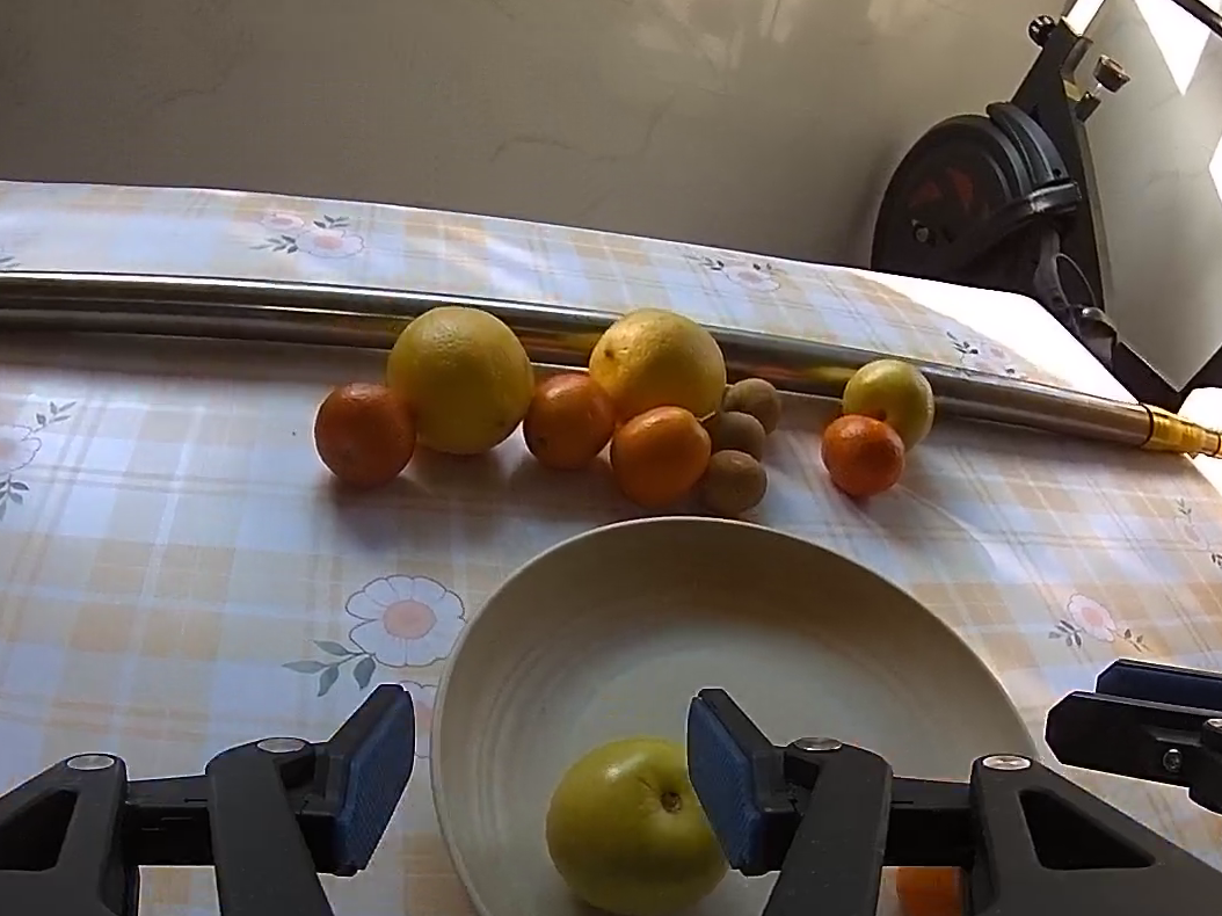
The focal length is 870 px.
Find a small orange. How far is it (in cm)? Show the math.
Location: (662, 446)
Edges: (617, 481), (704, 429)
Size in the image = sqrt((704 - 617)^2 + (481 - 429)^2) = 101 px
Physical size: about 4.0 cm
Depth = focal length * physical size / size in the image = 870 * 4.0 / 101 = 34.5 cm
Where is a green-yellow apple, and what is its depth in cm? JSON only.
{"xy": [630, 840], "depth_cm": 18.7}
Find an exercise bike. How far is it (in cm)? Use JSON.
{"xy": [990, 201], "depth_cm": 118.1}
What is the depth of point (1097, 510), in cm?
42.6
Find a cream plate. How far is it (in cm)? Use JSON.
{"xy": [597, 646], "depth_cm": 28.1}
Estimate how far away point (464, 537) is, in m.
0.317
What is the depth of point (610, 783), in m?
0.194
